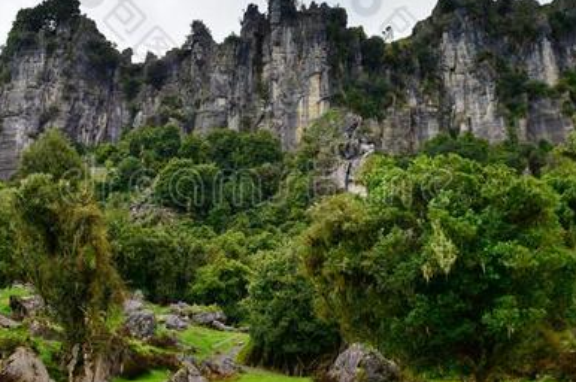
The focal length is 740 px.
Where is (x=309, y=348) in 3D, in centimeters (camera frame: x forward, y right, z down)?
(4951, 143, 1046)

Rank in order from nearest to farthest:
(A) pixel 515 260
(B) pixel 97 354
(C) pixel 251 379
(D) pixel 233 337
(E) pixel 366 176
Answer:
(A) pixel 515 260, (E) pixel 366 176, (B) pixel 97 354, (C) pixel 251 379, (D) pixel 233 337

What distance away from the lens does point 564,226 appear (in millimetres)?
52035

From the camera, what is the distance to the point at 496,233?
82.7 feet

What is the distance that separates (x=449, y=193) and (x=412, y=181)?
1.39m

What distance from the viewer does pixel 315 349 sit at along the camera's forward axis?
4961 centimetres

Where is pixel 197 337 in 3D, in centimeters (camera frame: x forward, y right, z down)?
(5751, -701, 1138)

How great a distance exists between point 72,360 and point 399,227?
2052cm

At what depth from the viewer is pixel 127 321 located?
5311 cm

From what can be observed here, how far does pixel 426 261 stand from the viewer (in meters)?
24.1

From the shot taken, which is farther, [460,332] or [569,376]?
[569,376]

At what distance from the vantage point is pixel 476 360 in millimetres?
25453

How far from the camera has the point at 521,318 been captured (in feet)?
78.2

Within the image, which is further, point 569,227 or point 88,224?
point 569,227

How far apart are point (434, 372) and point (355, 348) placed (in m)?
13.5

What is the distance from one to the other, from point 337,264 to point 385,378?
14.5 m

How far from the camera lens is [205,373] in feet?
147

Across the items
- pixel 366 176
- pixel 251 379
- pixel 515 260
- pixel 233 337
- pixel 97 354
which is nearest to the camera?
pixel 515 260

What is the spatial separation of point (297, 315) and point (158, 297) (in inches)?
1219

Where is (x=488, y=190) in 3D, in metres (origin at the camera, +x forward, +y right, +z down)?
(25.74, 6.96, -0.03)

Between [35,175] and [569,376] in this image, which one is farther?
[35,175]

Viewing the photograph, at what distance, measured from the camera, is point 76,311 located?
37598mm

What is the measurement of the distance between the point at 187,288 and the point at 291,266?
31205 millimetres
